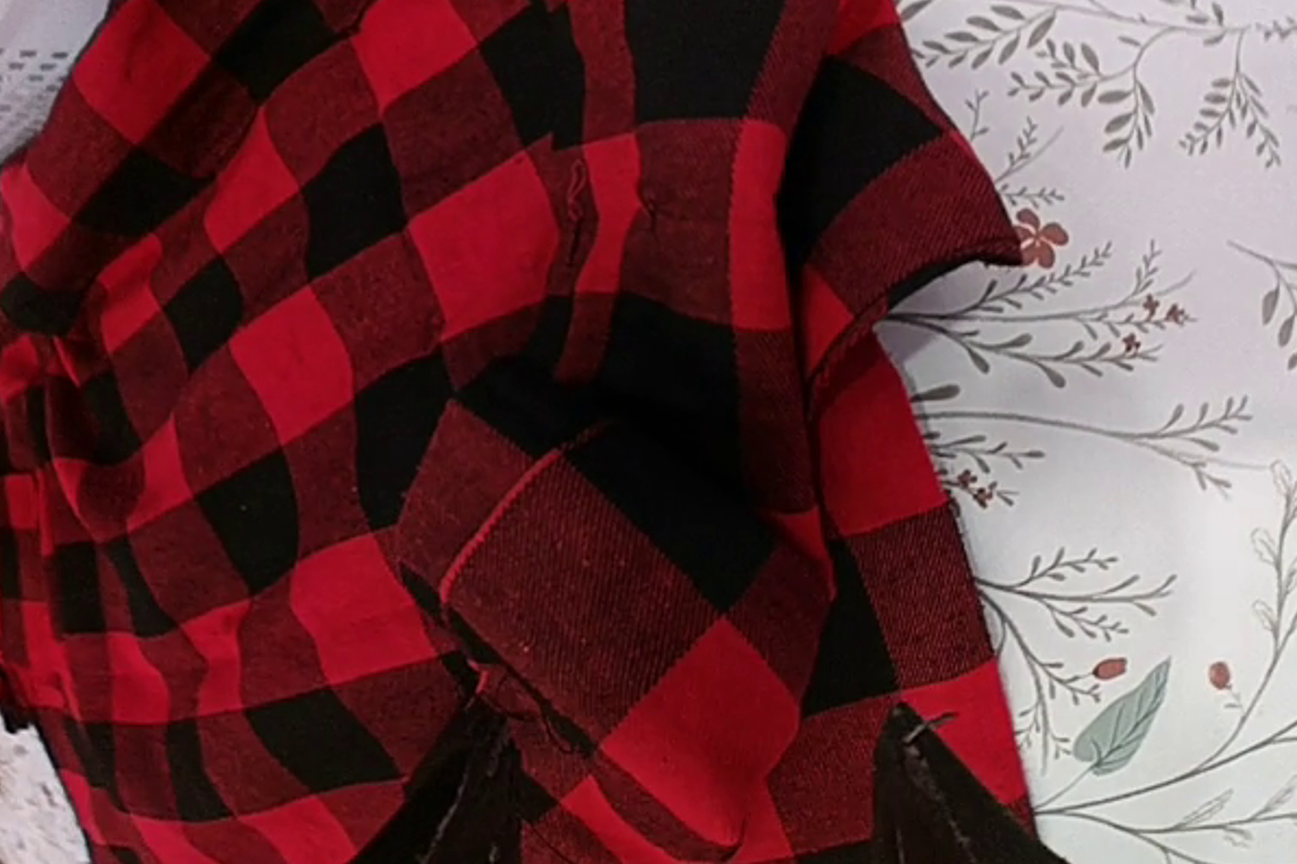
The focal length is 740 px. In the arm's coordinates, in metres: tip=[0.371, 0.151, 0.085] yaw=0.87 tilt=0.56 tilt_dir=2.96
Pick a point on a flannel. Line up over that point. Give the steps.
Flannel: at (475, 199)
Going straight down, the gripper lands at: (731, 691)
Gap right in the image ≈ -0.081 m
Gap up in the image ≈ 0.102 m
Image right, in the arm's axes = (cos(yaw), sin(yaw)) = (cos(0.87), sin(0.87)) = (0.645, 0.764)
Image up, in the arm's axes = (-sin(yaw), cos(yaw)) = (-0.764, 0.645)
Move = gap right × image right + gap up × image up = -0.081 × (0.645, 0.764) + 0.102 × (-0.764, 0.645) = (-0.130, 0.004) m
Target = tip + move = (0.371, 0.151) + (-0.130, 0.004) = (0.241, 0.155) m
Distance to move = √((-0.130)² + 0.004²) = 0.130 m
Already lined up (within 0.02 m)? 0.130 ≥ 0.02, so no
